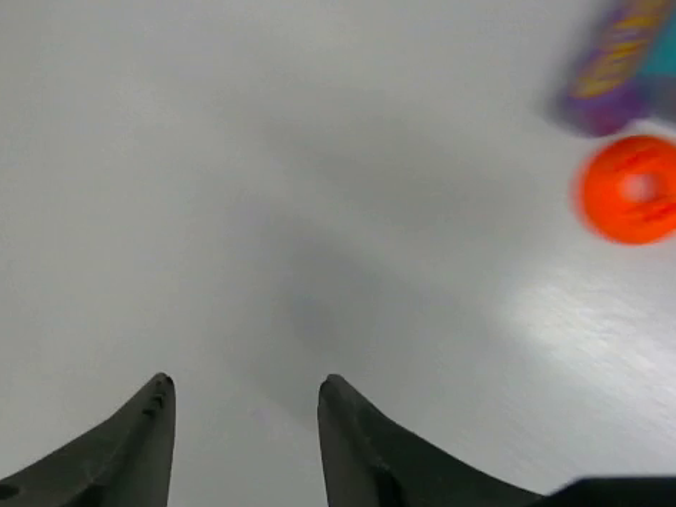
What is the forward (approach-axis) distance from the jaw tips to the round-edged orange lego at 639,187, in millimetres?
111 millimetres
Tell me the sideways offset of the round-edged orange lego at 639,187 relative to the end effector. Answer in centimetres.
16.8 centimetres to the right
